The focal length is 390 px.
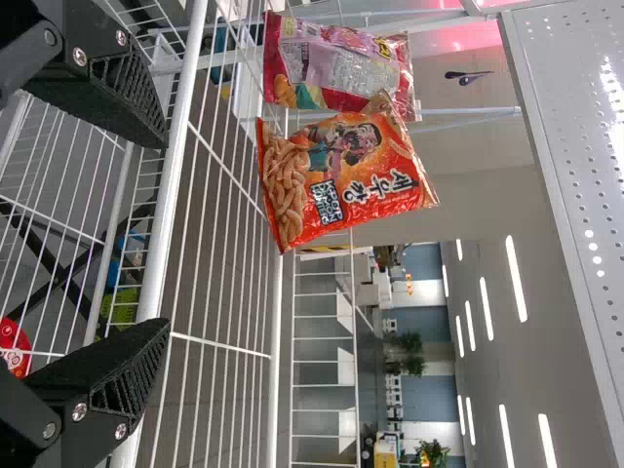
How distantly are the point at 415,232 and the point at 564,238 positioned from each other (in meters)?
1.678

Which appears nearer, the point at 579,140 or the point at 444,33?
the point at 579,140

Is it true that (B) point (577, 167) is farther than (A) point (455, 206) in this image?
No

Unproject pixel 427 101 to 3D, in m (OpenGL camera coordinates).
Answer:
(0.516, 0.605, -1.777)

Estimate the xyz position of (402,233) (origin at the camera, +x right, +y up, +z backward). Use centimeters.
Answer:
(47.4, -1.0, -212.7)

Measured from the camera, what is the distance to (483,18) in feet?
1.927

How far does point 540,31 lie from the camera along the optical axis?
552 millimetres

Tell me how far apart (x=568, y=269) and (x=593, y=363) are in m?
0.100

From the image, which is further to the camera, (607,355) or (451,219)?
(451,219)

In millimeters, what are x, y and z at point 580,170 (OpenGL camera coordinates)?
(323, 76, -466)

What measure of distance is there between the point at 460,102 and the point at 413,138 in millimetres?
278

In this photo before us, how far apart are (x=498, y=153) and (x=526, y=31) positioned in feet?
3.663

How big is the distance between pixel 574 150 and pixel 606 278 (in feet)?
0.540

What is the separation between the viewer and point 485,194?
1702 millimetres

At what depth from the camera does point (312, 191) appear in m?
0.470

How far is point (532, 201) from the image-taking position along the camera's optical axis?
1.738 m

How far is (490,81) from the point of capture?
1736 millimetres

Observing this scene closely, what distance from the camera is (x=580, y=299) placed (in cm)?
41.3

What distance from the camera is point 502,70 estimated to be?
5.724ft

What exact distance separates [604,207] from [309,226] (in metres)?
0.347

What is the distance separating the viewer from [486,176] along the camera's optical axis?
158.7 cm
